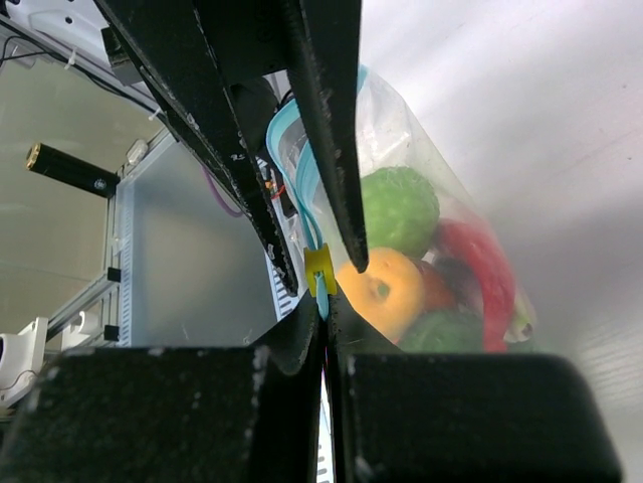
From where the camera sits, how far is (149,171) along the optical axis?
2.781 ft

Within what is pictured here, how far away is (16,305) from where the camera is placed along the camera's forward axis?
138.0 centimetres

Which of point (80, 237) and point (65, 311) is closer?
point (65, 311)

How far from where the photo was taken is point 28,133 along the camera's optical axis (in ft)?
4.313

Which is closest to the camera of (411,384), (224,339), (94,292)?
(411,384)

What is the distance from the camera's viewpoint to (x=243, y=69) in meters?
0.141

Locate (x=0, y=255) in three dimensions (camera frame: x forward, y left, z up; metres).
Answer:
(1.342, 1.125, -0.037)

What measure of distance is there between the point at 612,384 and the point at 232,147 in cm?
31.8

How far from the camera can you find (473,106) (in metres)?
0.424

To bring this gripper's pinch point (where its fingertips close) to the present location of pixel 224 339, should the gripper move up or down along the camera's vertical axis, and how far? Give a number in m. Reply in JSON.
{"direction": "down", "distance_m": 0.115}

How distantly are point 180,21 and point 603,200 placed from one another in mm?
349

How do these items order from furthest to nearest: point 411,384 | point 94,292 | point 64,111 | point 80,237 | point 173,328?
point 80,237 > point 64,111 > point 94,292 > point 173,328 > point 411,384

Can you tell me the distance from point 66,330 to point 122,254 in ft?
0.740

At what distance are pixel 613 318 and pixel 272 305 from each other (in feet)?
1.180

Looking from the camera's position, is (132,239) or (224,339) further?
(132,239)

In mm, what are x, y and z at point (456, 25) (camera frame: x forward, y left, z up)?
(471, -158, 265)

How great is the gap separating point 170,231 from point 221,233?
0.154 meters

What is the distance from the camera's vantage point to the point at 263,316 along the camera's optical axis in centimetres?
51.3

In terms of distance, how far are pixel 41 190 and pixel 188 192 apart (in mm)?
1025

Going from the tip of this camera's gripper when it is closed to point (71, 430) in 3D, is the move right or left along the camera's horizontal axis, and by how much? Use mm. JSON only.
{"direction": "left", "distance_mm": 19}

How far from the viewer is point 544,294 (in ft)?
1.077

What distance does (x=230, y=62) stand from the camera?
139 mm

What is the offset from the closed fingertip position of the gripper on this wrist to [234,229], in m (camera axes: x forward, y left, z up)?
(0.455, 0.139, 0.039)

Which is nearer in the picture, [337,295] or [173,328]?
[337,295]

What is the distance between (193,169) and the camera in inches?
29.01

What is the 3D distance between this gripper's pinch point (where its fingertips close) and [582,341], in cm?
25.9

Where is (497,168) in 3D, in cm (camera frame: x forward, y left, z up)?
(38.6, -17.0, 7.5)
